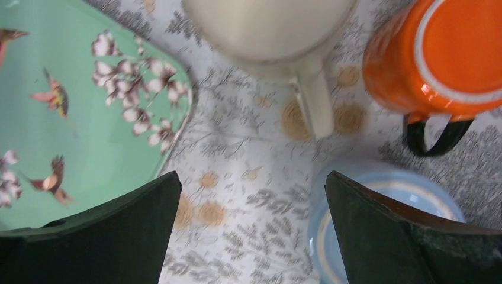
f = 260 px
<question>The cream mug @ (276,35) is fixed in place. Closer to the camera or farther from it: which way does the green tray @ (96,97) have to go to reach it?</question>
<answer>closer</answer>
<question>Which direction, right or left, would a robot push the cream mug @ (276,35) to get it to the green tray @ (96,97)?</question>
<answer>left</answer>
